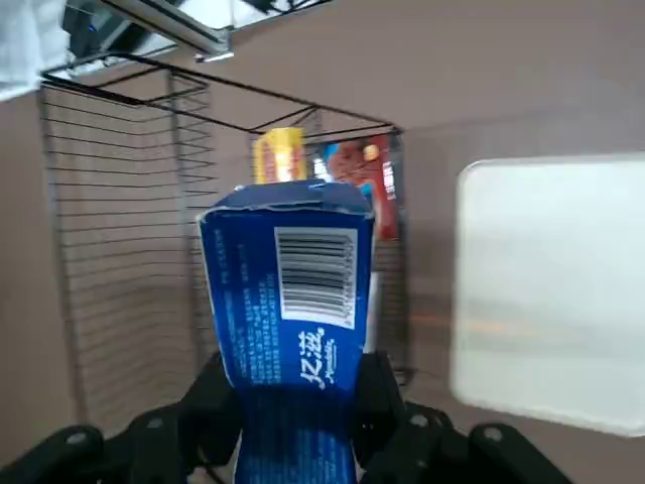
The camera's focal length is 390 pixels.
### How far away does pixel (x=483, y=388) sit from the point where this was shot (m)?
0.605 m

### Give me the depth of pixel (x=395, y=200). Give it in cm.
62.5 cm

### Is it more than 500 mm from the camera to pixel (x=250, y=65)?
yes

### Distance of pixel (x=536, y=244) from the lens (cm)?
55.9 cm

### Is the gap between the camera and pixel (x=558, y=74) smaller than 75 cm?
yes

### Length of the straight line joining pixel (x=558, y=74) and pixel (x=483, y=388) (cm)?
47.1 cm

